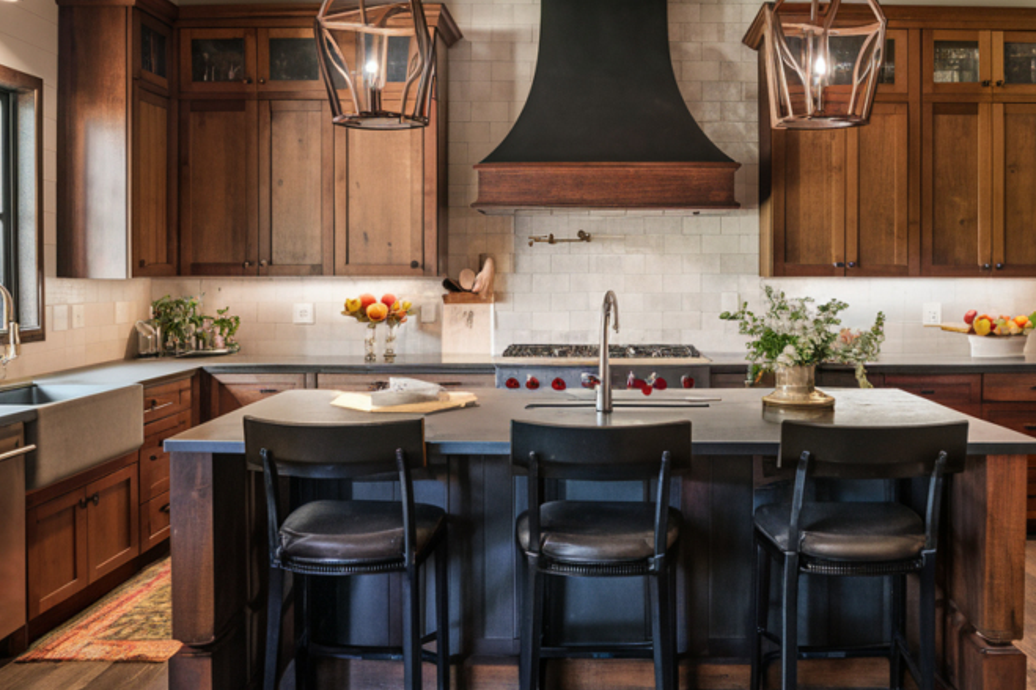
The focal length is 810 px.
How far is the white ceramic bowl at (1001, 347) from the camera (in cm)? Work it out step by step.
Edges: (969, 345), (1025, 345)
Physical size ≈ 32.1 cm
Size in the image = 1025 - 969 = 56 px
Depth = focal length × physical size / size in the image = 810 × 32.1 / 56 = 464.3 cm
